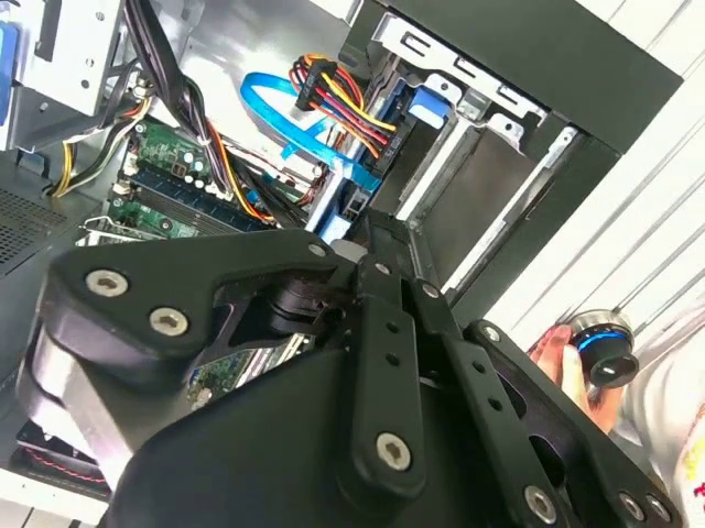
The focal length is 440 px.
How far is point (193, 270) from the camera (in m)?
0.082
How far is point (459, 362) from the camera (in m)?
0.093
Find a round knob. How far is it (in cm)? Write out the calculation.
Position in the image: (605, 352)
Edge pixels: (589, 310), (621, 386)
Span in pixels = √((621 − 589)² + (386 − 310)²) = 82 px
True span ≈ 7.8 cm
Distance from the camera = focal length × true span ÷ span in pixels = 440 × 7.8 ÷ 82 = 41.9 cm
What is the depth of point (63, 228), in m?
0.339
